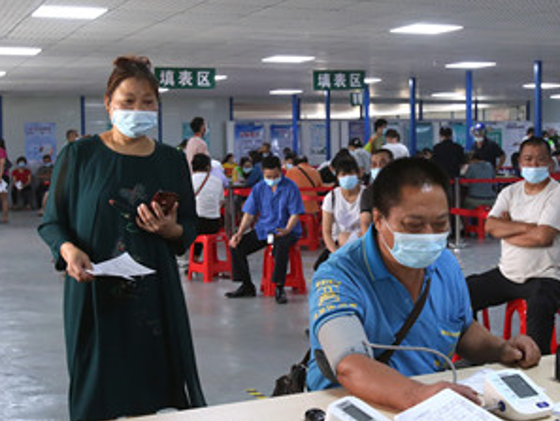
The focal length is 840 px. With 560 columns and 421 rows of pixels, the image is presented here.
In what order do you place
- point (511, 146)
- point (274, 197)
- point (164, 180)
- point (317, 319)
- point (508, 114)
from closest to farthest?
point (317, 319), point (164, 180), point (274, 197), point (511, 146), point (508, 114)

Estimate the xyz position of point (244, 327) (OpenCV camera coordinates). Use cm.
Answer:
(-27, 89, 651)

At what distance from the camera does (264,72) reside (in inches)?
664

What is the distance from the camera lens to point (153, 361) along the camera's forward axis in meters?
2.64

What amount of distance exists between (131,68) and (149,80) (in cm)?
7

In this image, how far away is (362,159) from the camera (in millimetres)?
12802

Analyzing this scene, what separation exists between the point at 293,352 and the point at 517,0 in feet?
15.6

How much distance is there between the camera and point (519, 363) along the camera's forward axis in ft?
8.35

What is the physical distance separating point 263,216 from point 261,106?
1912 centimetres

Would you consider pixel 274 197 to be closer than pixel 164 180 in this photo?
No

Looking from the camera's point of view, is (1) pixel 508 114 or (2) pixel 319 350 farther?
(1) pixel 508 114

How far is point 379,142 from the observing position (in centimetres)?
1297

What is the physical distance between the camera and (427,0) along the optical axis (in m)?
8.37

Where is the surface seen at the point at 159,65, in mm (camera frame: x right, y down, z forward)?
(-2157, -2607, 15166)

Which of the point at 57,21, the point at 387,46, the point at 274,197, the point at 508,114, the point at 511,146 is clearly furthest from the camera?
the point at 508,114

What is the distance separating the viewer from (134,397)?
2.61 m

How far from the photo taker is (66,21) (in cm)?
954

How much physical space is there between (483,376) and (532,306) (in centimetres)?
237

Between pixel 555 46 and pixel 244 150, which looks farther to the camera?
pixel 244 150

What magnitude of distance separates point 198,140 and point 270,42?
2500 mm

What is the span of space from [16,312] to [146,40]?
5.18 meters

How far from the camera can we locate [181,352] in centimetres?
265

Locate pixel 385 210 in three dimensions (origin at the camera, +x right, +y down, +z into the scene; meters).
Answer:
(0.31, 0.00, 2.43)
